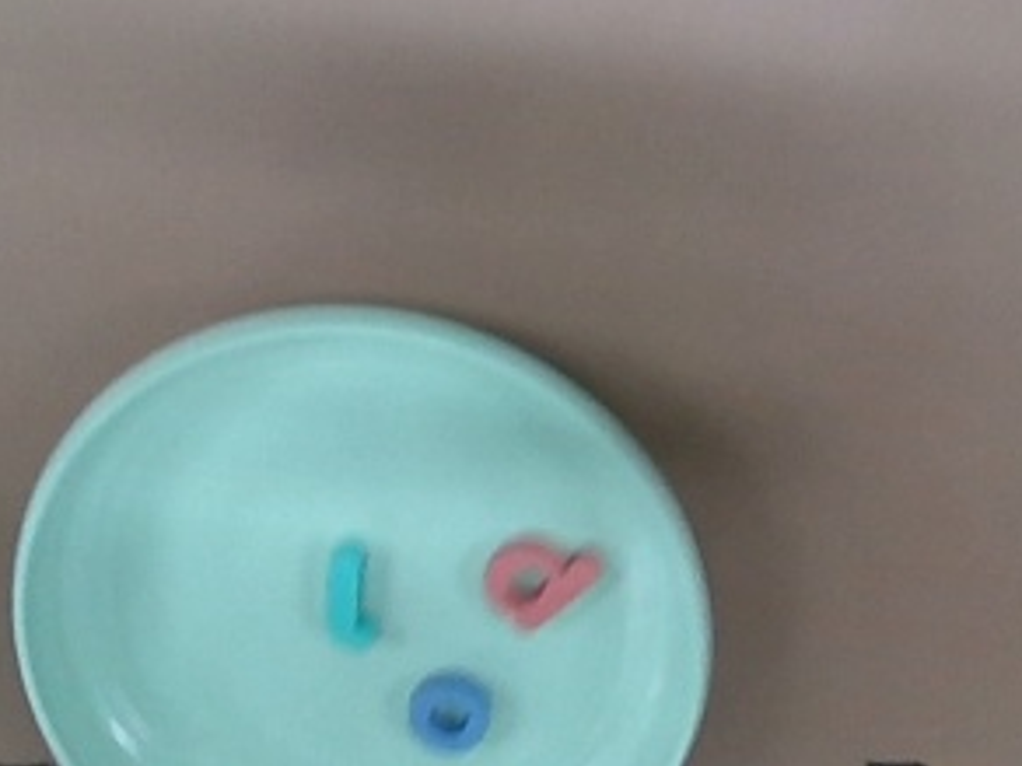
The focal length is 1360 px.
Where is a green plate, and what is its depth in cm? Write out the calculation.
Position in the image: (302, 449)
Endpoints: (15, 622), (708, 622)
Span in the image = 708 − 15 = 693 px
Actual span ≈ 19.8 cm
Distance = focal length × actual span ÷ span in the image = 1360 × 19.8 ÷ 693 = 38.9 cm
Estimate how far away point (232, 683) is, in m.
0.41
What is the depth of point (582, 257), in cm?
38.2
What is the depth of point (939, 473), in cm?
39.4
